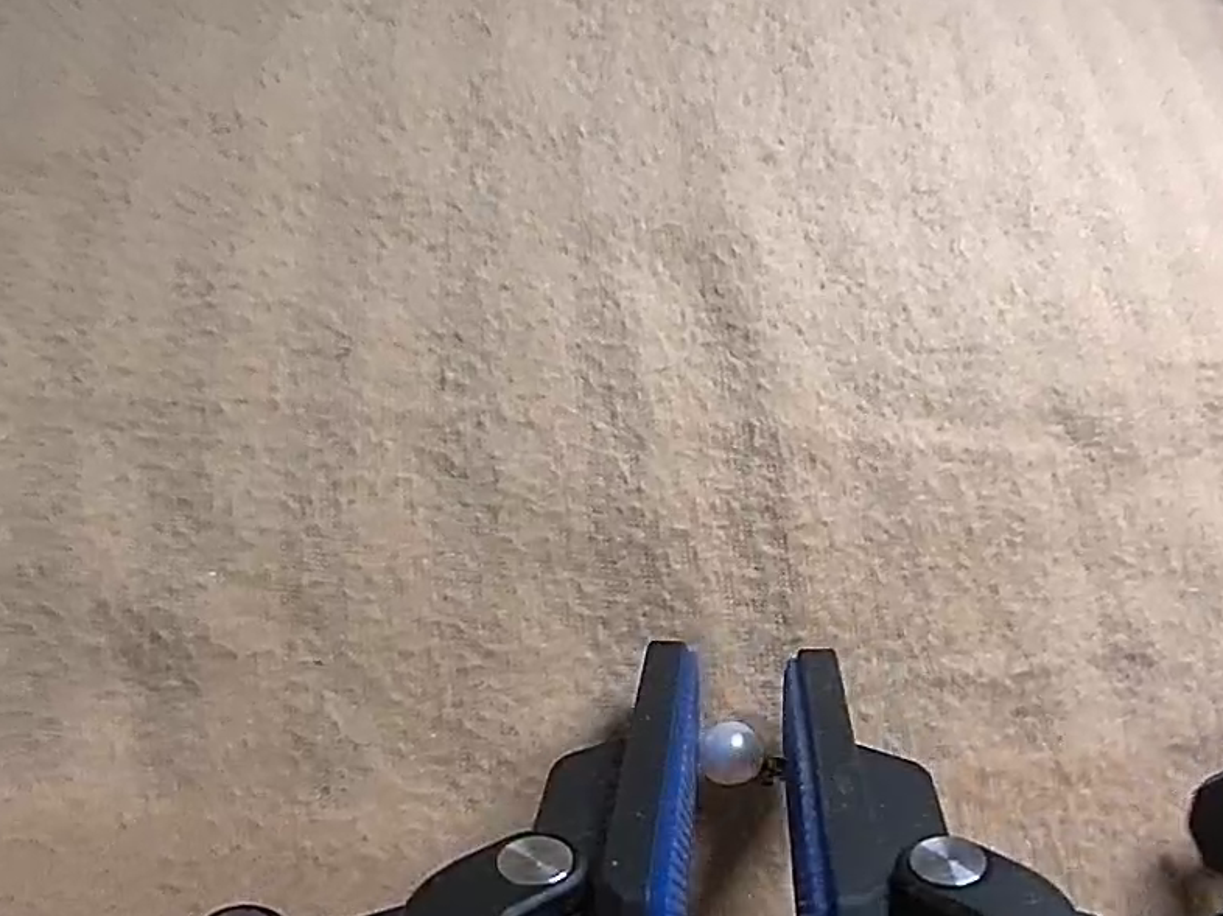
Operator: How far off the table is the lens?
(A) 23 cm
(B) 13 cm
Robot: B
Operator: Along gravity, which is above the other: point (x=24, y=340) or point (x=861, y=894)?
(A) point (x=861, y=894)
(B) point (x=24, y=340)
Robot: A
